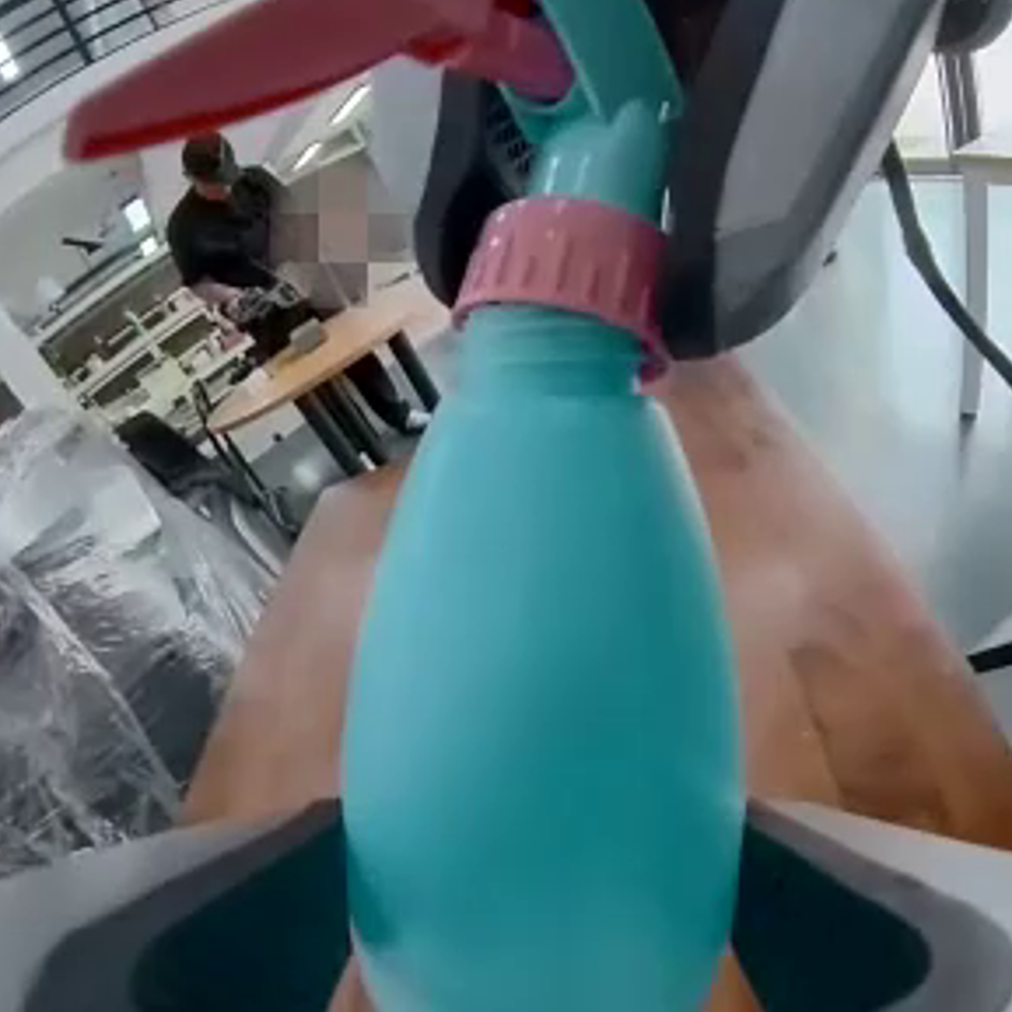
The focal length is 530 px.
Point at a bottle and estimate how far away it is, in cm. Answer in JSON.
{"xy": [537, 754], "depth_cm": 6.0}
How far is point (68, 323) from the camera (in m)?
2.653
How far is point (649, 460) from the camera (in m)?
0.066
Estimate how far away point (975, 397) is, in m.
1.241
